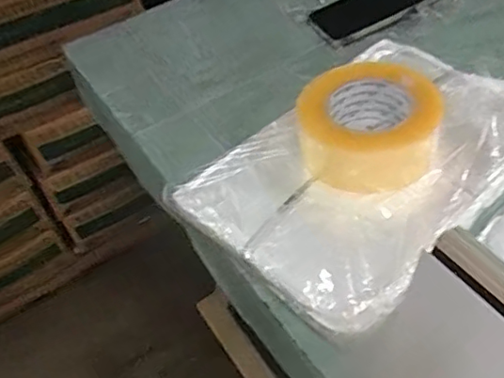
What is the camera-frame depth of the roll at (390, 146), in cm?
53.4
